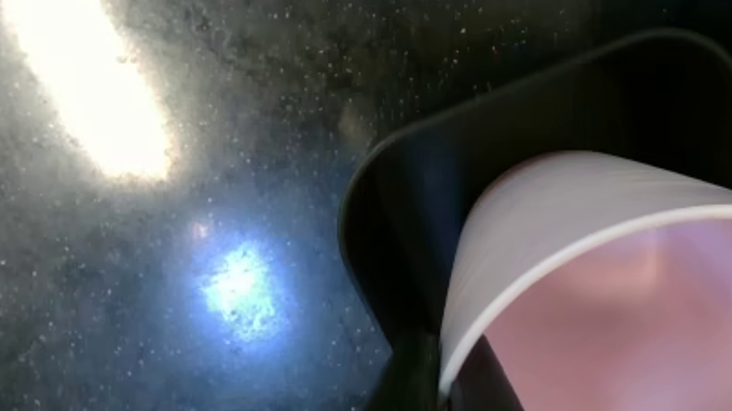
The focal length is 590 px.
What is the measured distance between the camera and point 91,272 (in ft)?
0.576

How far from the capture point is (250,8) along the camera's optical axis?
6.37 inches

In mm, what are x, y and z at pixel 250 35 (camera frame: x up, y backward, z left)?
(47, -164, 31)

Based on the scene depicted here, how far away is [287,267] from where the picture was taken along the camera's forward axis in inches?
7.11

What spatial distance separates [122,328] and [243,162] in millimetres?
62

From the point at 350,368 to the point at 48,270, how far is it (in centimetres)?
9.3

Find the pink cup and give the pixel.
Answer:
[696,341]

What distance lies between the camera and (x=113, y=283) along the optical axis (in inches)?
7.00

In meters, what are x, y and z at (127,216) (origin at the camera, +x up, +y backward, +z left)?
(-0.003, -0.174, 0.068)

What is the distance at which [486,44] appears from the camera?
0.166 meters

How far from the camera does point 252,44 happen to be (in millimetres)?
164

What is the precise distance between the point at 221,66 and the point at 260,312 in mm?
74

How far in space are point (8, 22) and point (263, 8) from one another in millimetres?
66

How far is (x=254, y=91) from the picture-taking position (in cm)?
16.7

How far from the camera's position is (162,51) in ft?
0.537
